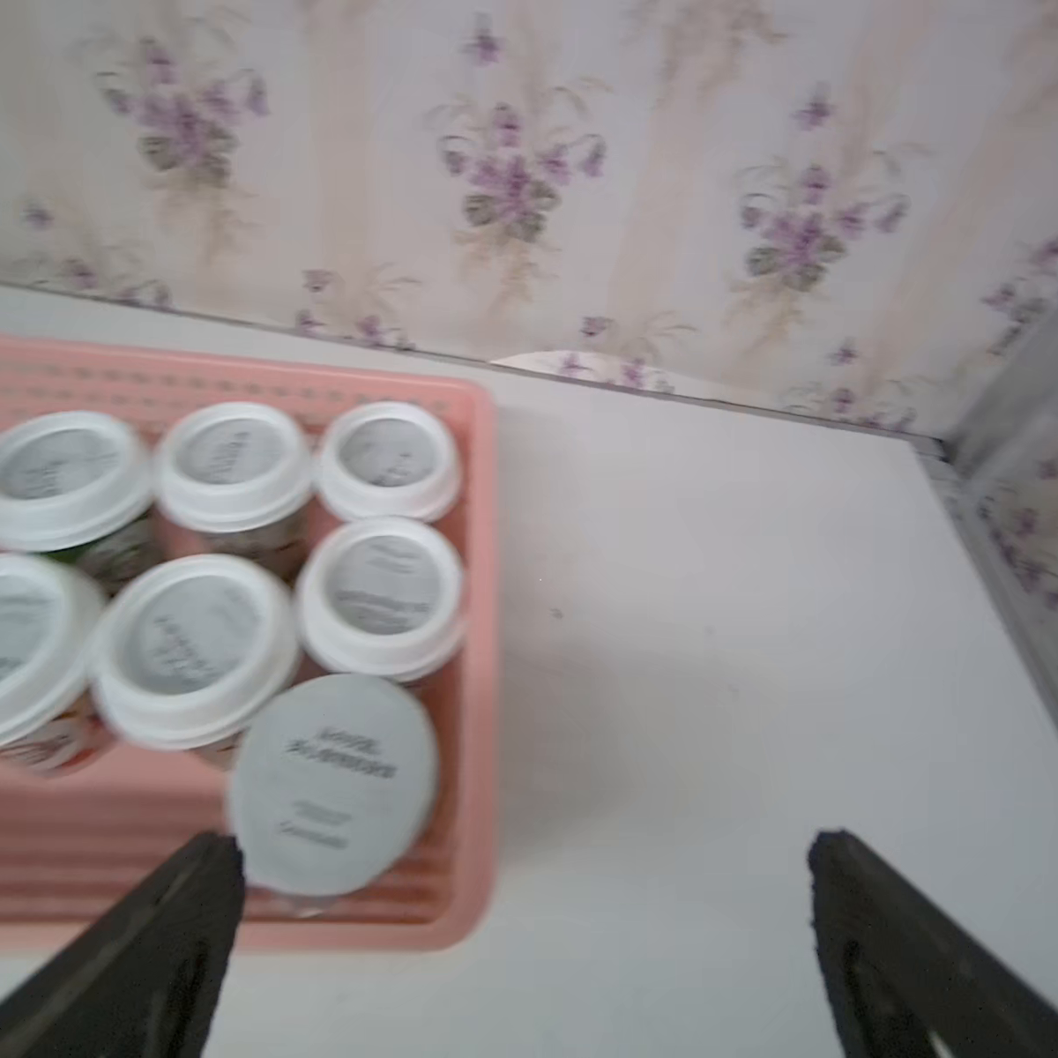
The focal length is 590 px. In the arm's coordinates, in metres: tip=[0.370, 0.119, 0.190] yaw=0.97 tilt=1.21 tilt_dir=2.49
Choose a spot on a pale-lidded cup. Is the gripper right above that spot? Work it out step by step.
Pale-lidded cup: at (331, 778)
Where the gripper would land: (448, 1005)
Offset right in the picture ≈ -0.049 m
Offset up in the picture ≈ 0.054 m
Picture right, in the arm's axes = (cos(yaw), sin(yaw)) = (cos(0.97), sin(0.97)) = (0.565, 0.825)
Picture up, in the arm's axes = (-sin(yaw), cos(yaw)) = (-0.825, 0.565)
Move = offset right × picture right + offset up × picture up = -0.049 × (0.565, 0.825) + 0.054 × (-0.825, 0.565) = (-0.072, -0.010) m
New position = tip + move = (0.370, 0.119) + (-0.072, -0.010) = (0.298, 0.109) m
Length of the move = √((-0.072)² + (-0.010)²) = 0.073 m
Lined up (within 0.02 m)? 0.073 ≥ 0.02, so no
